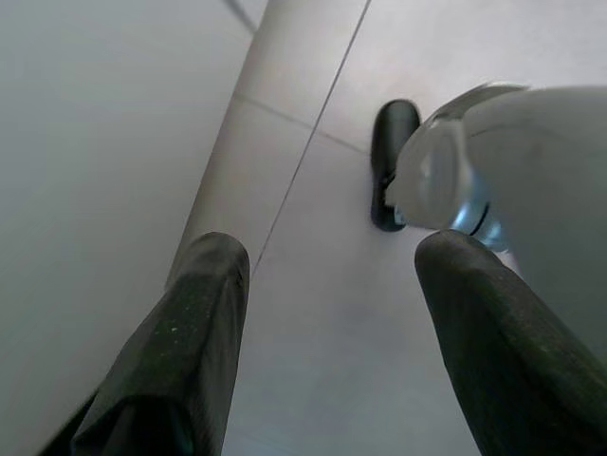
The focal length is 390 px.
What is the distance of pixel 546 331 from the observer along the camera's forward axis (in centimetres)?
6.2

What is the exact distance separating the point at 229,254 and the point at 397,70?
1.763 ft

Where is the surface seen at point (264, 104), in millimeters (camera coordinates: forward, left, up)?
(570, 63, 181)

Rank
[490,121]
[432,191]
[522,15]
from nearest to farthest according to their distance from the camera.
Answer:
1. [490,121]
2. [432,191]
3. [522,15]

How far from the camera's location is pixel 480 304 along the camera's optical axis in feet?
0.231

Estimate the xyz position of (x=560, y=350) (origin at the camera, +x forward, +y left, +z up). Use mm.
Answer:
(58, -38, -19)

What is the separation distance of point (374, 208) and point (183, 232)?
0.929ft

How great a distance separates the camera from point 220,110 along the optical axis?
1.682 feet

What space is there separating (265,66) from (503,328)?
55.8 cm

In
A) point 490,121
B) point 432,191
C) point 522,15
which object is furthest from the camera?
point 522,15

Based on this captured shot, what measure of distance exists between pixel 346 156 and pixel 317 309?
0.252 metres

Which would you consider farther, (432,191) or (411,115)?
(411,115)

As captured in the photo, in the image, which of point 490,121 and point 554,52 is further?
point 554,52

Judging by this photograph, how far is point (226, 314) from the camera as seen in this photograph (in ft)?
0.235

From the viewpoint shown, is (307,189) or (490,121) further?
(307,189)

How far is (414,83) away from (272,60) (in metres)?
0.206

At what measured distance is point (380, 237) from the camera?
2.000 ft

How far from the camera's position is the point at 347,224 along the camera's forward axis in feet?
1.991

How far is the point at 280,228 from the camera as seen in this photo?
2.012ft

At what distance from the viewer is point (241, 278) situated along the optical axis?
88 millimetres

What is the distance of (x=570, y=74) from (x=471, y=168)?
441 millimetres

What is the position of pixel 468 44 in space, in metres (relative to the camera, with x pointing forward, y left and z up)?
(0.532, -0.223, 0.253)

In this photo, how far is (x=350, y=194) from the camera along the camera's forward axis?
0.596 metres
